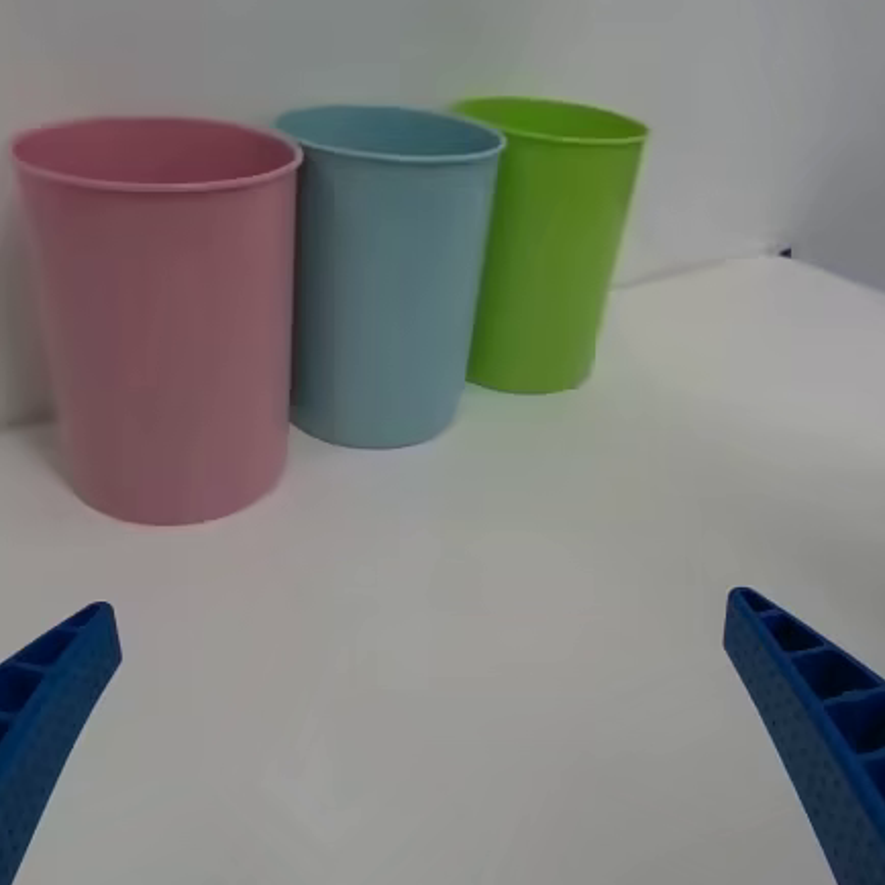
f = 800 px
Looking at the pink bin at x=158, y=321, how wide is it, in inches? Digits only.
5.7

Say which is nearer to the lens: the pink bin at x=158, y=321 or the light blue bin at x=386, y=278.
pink bin

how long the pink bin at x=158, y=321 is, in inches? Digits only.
10.5

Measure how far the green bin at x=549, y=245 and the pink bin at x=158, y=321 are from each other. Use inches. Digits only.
12.6

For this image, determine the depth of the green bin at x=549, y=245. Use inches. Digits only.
24.9

